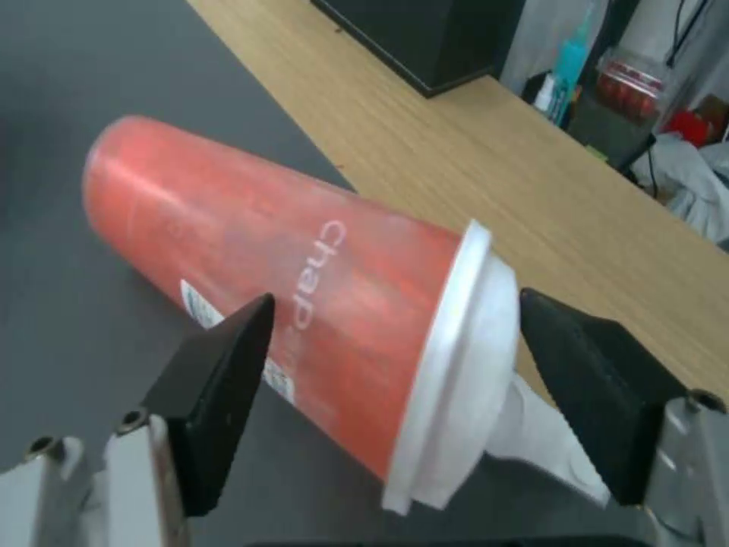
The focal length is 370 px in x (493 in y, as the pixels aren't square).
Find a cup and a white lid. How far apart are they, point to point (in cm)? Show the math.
Cup: at (393, 350), depth ≈ 11.6 cm
White lid: at (464, 374), depth ≈ 11.5 cm
Offset across the image ≈ 2.3 cm
Depth offset = 11.6 − 11.5 = 0.1 cm
Total distance = √(offset across the image² + depth offset²) = √(2.3² + 0.1²) = 2.3 cm
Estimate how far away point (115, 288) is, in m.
0.198
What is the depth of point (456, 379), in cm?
11.4
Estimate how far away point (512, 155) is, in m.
0.356
